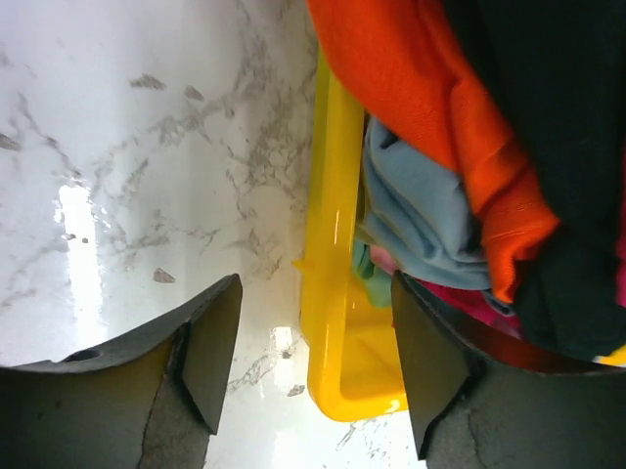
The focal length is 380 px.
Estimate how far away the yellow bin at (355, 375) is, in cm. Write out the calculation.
Actual span ≈ 15.6 cm
Edges: (315, 105), (361, 418)
Span in pixels = √((361 - 315)² + (418 - 105)²) = 316 px
Depth = focal length × actual span / span in pixels = 380 × 15.6 / 316 = 18.8 cm
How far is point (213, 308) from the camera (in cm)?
11.0
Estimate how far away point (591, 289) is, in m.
0.14
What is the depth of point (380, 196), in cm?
15.7
